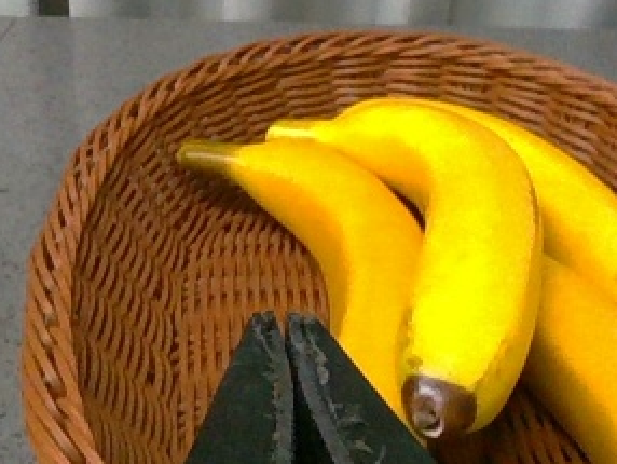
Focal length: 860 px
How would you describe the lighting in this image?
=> The scene is brightly lit, with strong highlights on the yellow surfaces.
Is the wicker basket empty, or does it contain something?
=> The basket contains several yellow bananas.
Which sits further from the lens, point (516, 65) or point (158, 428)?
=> point (516, 65)
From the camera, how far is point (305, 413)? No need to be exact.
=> around 0.08 meters
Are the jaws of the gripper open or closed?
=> Nearly closed
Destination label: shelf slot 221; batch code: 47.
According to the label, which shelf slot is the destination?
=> Shelf slot 221
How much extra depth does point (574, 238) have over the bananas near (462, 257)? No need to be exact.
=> around 0.07 meters
